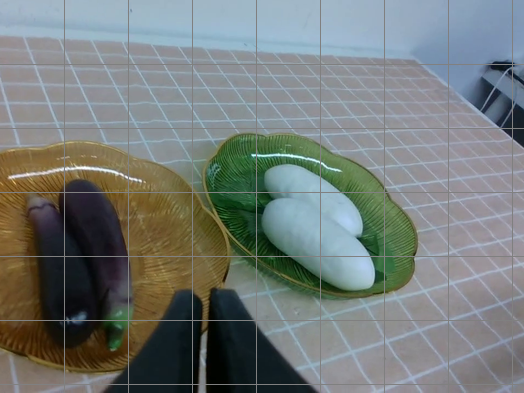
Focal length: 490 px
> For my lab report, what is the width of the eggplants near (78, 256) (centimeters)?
3.8 centimeters.
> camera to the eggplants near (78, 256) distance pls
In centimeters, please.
40.8 centimeters.
